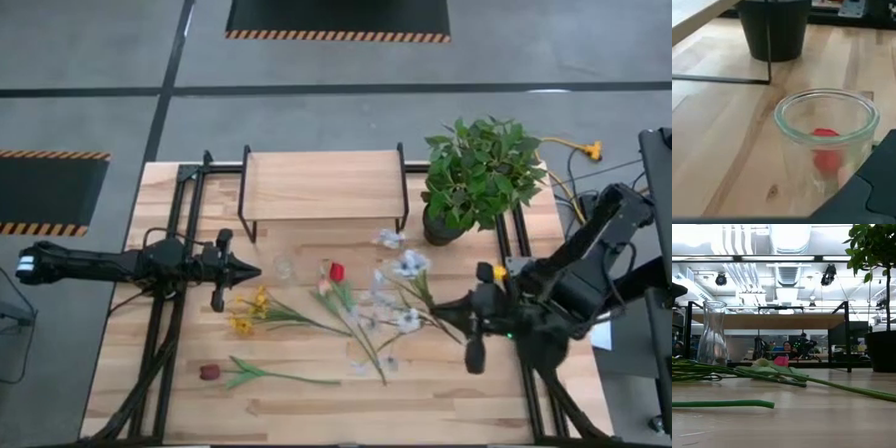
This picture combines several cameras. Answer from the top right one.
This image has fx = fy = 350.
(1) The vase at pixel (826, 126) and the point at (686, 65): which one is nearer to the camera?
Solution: the vase at pixel (826, 126)
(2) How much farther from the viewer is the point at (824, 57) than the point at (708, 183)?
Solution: about 8.7 inches
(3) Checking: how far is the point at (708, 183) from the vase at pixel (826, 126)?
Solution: about 7.5 inches
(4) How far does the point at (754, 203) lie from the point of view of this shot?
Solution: about 12.2 inches
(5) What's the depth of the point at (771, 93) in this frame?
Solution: about 18.1 inches
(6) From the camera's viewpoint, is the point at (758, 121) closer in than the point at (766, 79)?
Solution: yep
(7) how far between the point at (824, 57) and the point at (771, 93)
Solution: about 5.4 inches
